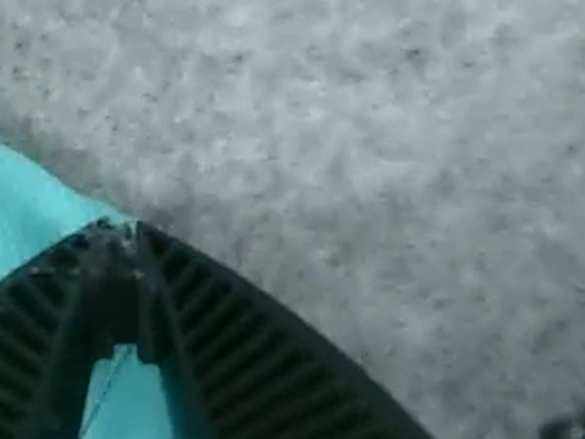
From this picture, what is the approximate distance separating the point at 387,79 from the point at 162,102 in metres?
0.032

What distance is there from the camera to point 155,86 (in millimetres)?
120

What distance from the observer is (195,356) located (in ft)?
0.344

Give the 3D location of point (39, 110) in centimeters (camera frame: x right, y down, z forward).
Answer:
(-3.5, -1.5, 11.9)

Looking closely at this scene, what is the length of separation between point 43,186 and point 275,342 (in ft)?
0.126

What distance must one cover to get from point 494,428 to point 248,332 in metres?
0.065

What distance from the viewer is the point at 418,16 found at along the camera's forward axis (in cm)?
12.3

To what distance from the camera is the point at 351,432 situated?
0.310ft

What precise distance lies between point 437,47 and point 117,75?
0.045 metres

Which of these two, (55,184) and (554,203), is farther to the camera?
(554,203)

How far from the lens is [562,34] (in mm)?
128

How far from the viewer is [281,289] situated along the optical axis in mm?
138

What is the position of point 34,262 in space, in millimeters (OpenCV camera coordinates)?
(-34, 6, 114)

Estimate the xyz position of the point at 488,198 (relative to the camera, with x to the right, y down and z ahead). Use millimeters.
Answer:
(29, -3, 138)

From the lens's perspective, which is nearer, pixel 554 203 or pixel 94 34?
pixel 94 34

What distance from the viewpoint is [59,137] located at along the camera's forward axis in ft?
0.397

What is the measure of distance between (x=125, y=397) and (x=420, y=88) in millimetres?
61

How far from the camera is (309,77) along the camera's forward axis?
124mm

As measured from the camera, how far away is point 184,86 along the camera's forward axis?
0.121m
